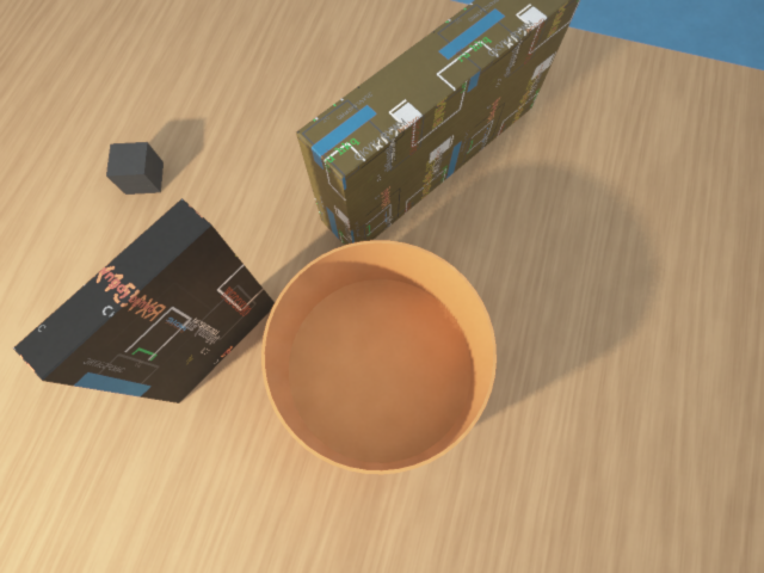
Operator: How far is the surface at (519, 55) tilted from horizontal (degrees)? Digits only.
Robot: 90
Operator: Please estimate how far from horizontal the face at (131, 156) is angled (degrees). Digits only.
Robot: 0
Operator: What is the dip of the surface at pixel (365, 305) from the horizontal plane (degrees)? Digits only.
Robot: 0
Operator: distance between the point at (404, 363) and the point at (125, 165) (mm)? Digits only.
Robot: 269
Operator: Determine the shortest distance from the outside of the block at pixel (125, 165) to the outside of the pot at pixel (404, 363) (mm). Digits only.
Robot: 167
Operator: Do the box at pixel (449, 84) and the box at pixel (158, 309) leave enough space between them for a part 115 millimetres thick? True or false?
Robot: False.
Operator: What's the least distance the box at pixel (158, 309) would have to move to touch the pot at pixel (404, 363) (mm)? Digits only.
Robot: 24
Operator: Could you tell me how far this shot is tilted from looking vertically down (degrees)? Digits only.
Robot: 18
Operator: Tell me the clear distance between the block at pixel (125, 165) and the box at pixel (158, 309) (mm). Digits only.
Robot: 123
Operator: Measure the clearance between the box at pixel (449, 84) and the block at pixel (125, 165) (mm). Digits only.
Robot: 140
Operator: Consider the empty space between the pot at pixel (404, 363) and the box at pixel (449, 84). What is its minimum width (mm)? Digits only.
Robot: 21
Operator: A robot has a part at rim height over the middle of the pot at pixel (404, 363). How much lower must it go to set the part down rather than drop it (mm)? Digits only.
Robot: 72
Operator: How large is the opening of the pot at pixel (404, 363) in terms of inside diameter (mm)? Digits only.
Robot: 137
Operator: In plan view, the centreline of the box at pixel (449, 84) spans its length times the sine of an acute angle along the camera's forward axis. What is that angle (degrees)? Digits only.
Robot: 42
